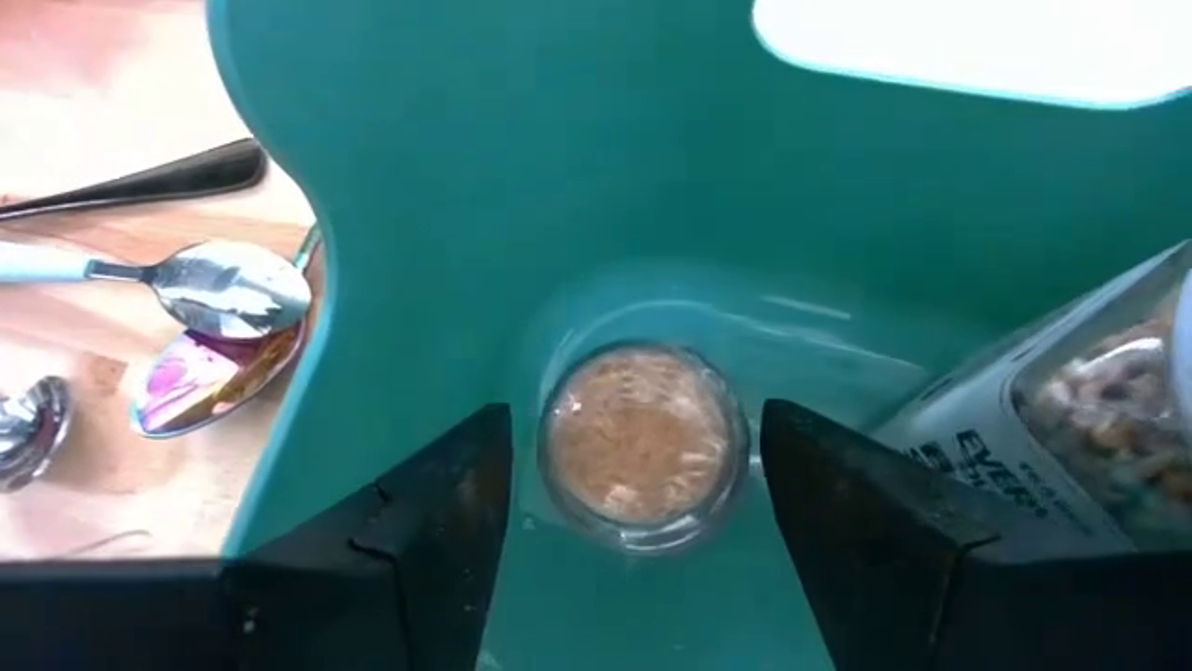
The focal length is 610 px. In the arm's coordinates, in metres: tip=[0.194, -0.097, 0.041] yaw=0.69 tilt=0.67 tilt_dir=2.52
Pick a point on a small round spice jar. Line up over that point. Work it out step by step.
Small round spice jar: at (641, 444)
Spot straight below the gripper: (652, 435)
Gap right in the image: about -0.001 m
Gap up in the image: about -0.002 m
Image right, in the arm's axes = (cos(yaw), sin(yaw)) = (cos(0.69), sin(0.69)) = (0.771, 0.637)
Image up, in the arm's axes = (-sin(yaw), cos(yaw)) = (-0.637, 0.771)
Move = gap right * image right + gap up * image up = -0.001 * (0.771, 0.637) + (-0.002) * (-0.637, 0.771) = (0.001, -0.002) m
Target = tip + move = (0.194, -0.097) + (0.001, -0.002) = (0.195, -0.099) m
Length of the move = sqrt(0.001^2 + (-0.002)^2) = 0.002 m
Lined up before moving (within 0.02 m)? 0.002 < 0.02, so yes
